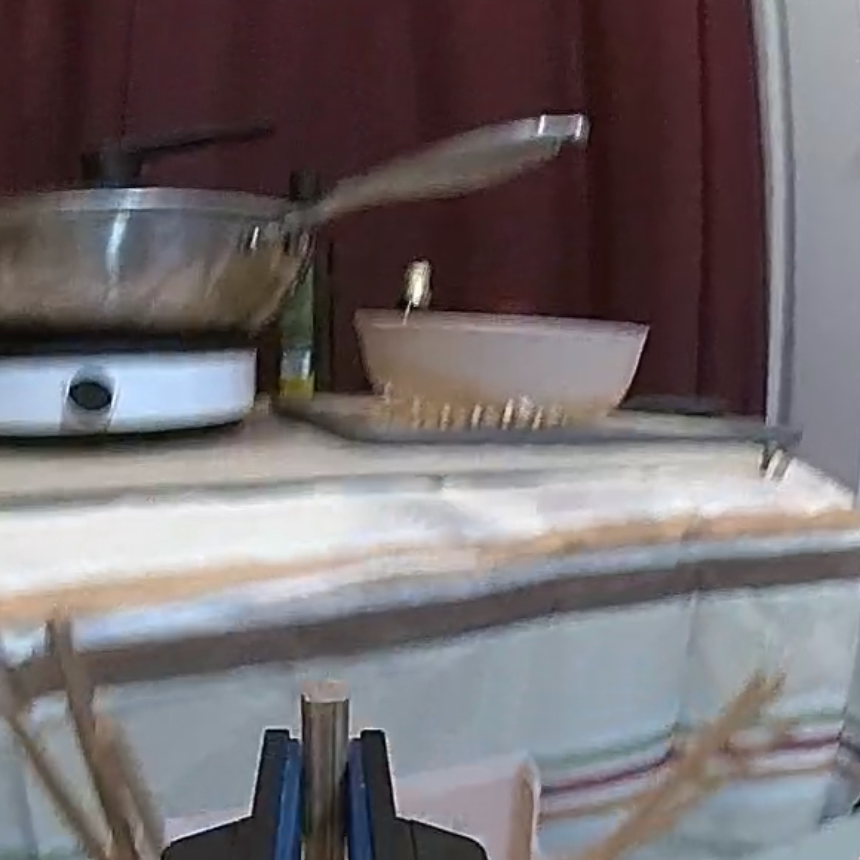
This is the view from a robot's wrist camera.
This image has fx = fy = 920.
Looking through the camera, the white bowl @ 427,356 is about 0.64 m away.
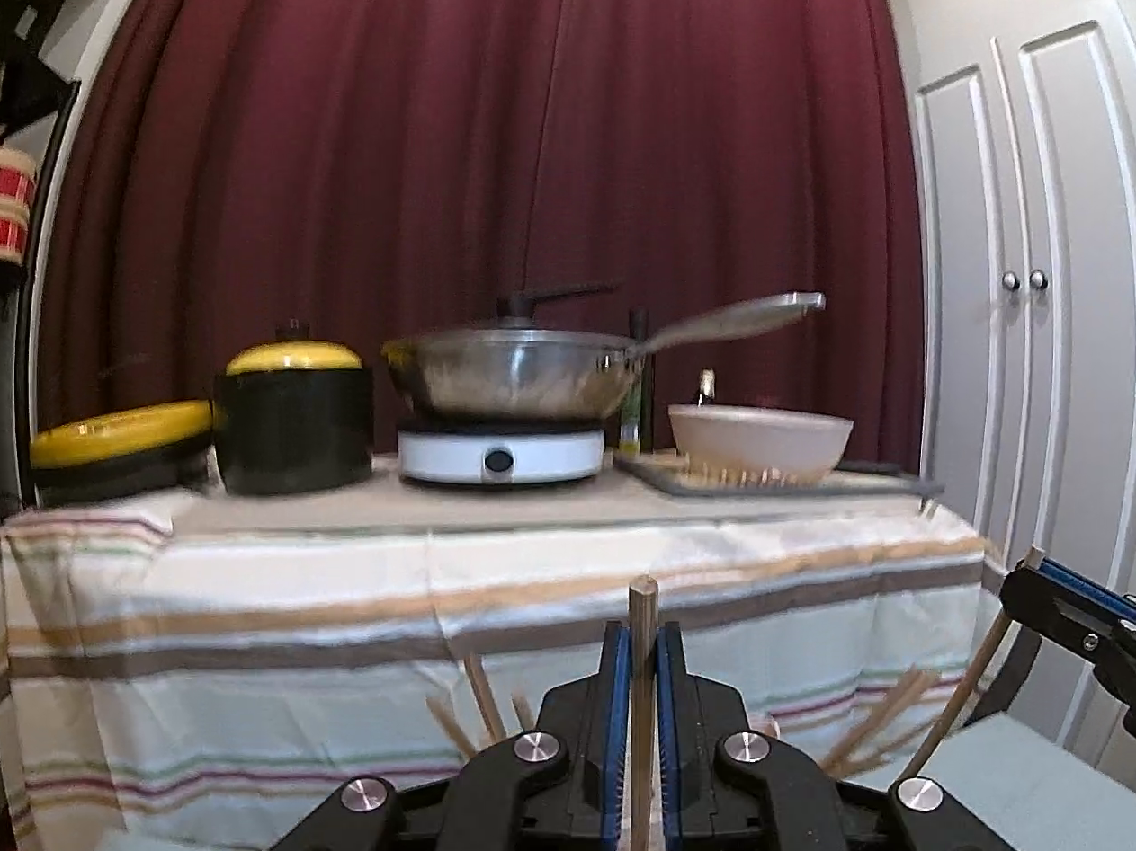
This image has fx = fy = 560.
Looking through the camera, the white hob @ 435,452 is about 0.55 m away.
